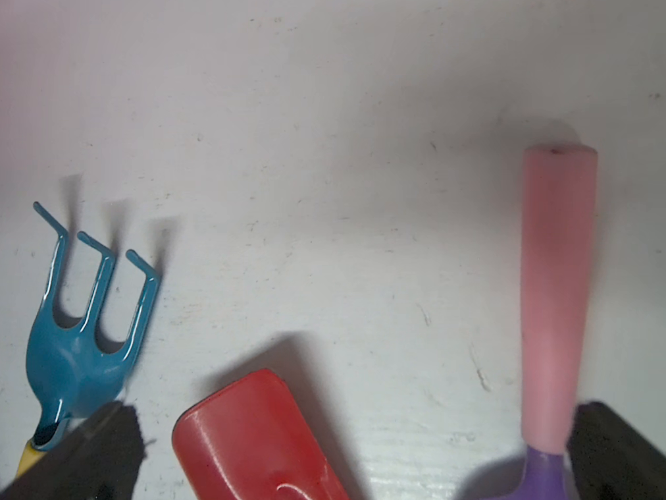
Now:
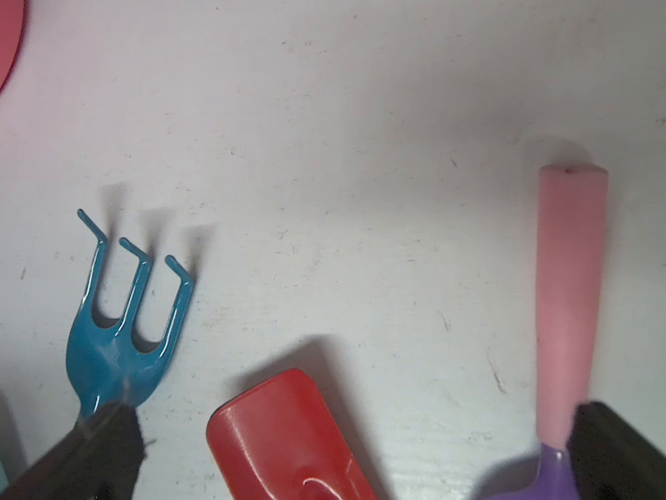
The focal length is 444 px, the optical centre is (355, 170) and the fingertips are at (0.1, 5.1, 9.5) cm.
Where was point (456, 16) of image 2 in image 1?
out of view
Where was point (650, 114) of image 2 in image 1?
[642, 90]
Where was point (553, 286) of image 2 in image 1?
[539, 276]
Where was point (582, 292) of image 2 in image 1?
[570, 283]
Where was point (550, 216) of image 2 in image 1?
[536, 200]
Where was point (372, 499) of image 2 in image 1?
out of view
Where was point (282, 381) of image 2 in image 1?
[253, 382]
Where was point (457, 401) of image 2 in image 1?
[438, 400]
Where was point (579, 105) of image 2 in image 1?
[566, 81]
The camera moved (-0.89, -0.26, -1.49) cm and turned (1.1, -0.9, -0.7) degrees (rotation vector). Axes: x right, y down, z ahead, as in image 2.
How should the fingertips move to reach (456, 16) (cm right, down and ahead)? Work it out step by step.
Same point in image 1: out of view, so can't triangulate
Estimated depth ≈ 21.8 cm
Right of the camera ≈ 5.0 cm
Down from the camera ≈ -7.1 cm
From the fingertips = (right, down, depth) − fingertips = (5.0, -7.1, 21.8) − (0.1, 5.1, 9.5) = (4.9, -12.2, 12.3) cm
Between the fingers? no
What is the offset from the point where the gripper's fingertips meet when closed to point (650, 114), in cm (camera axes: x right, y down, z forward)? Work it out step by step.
Same point in image 1: (642, 90)
Lens distortion: small
With the camera's turn undone = (642, 90) rotated by (-1.1, 0.9, 0.7) degrees = (652, 102)
Parallax in y = 102 − 114 = -12 px
Pixels from centre = 102 − 170 = -68 px
Depth = (focal length × move down − pixels from centre × move ahead) ÷ parallax = (444 × (-0.26) − (-68) × (-1.49)) ÷ (-12) = (-115.44 − 101.32) ÷ (-12) = -216.76 ÷ (-12) = 18.1 cm
Right of the camera ≈ 12.1 cm
Down from the camera ≈ -2.1 cm
From the fingertips = (right, down, depth) − fingertips = (12.1, -2.1, 18.1) − (0.1, 5.1, 9.5) = (12.0, -7.2, 8.6) cm
Between the fingers? no
